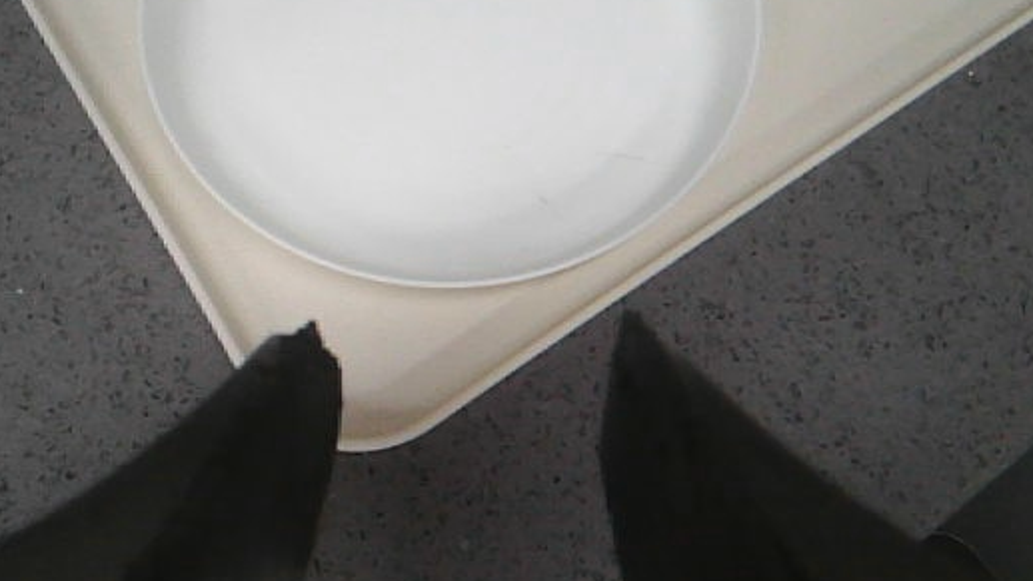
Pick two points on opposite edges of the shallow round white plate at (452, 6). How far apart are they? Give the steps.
Real size ≈ 18.5 cm
Edge pixels: (142, 21), (758, 21)
Apparent size = 758 − 142 = 616 px
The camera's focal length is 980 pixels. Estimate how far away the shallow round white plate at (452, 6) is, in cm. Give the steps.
Distance = focal length × real size / apparent size = 980 × 18.5 / 616 = 29.4 cm
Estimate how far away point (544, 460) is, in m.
0.260
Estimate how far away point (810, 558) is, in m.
0.074
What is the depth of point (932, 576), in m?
0.073
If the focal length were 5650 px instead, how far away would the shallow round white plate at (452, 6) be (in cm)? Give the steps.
Distance = focal length × real size / apparent size = 5650 × 18.5 / 616 = 169.7 cm
